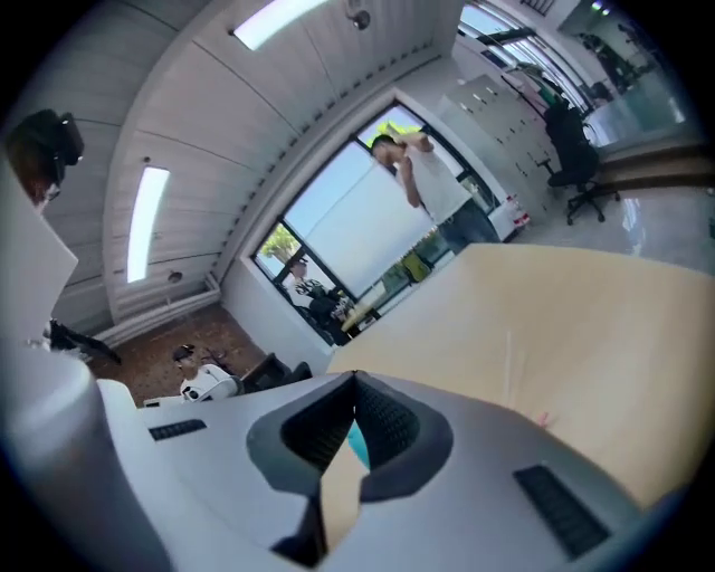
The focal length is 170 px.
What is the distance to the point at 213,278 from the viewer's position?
2.637 metres

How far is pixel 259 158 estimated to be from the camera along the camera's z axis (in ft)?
5.400

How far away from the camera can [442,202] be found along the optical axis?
108.1cm

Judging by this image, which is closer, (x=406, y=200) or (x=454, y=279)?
(x=454, y=279)

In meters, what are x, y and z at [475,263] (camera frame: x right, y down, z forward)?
(0.472, -0.104, 0.580)

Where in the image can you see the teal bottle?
[359,444]

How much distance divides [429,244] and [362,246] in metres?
1.011

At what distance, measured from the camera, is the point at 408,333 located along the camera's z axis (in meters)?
0.579

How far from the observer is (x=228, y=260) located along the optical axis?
2.502 m

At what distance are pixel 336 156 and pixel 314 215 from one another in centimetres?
98.1

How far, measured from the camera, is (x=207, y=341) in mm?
2258

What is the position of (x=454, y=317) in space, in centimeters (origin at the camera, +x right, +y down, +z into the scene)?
(28.5, 8.2, 44.4)

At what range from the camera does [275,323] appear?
110.04 inches

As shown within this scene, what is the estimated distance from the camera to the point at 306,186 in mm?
2370

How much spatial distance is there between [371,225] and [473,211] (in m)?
1.560

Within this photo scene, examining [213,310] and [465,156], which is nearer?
[465,156]

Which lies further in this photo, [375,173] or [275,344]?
[275,344]

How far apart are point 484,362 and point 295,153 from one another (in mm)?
2775
